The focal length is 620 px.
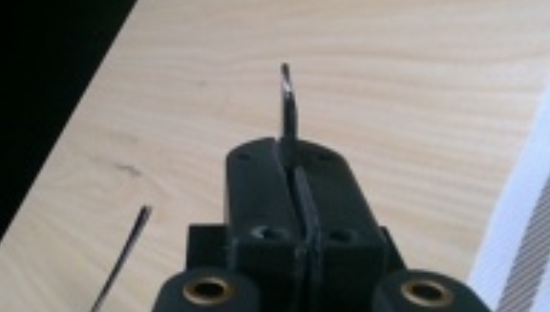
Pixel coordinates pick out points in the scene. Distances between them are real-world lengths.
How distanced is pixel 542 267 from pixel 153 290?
0.23 metres

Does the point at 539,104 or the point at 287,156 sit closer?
the point at 287,156

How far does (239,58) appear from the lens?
1.446 feet

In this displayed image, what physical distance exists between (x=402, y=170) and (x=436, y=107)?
0.03m

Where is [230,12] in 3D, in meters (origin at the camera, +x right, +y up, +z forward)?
(-0.036, 0.112, 0.485)

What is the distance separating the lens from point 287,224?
8.6cm

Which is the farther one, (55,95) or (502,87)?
(55,95)

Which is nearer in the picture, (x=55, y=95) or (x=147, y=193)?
(x=147, y=193)

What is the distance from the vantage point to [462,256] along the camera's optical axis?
24.7 centimetres

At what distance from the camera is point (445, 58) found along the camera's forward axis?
0.30 meters

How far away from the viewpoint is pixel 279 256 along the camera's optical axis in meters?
0.08

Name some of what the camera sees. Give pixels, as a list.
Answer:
- spoon (287, 104)

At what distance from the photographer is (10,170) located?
1.18m

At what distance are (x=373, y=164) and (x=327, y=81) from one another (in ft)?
0.24

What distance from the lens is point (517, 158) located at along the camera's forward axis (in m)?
0.25

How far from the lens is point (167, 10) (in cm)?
58.1

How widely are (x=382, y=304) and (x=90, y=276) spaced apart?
1.322ft

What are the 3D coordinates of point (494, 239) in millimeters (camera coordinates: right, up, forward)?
(81, -31, 242)
